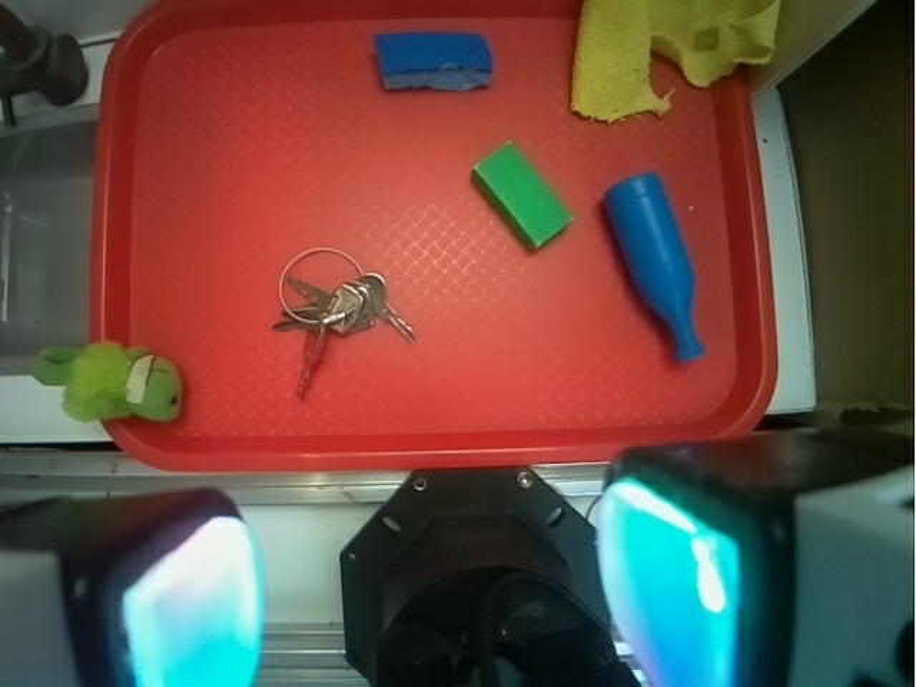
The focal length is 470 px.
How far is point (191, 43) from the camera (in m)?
0.316
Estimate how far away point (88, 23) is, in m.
0.305
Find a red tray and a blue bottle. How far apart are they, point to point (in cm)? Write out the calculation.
Red tray: at (215, 173), depth: about 31.0 cm
Blue bottle: at (654, 256), depth: about 28.5 cm
Difference across the image: about 28.9 cm
Depth difference = 31.0 - 28.5 = 2.5 cm
Total distance = sqrt(difference across the image^2 + depth difference^2) = sqrt(28.9^2 + 2.5^2) = 29.0 cm
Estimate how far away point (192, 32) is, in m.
0.315
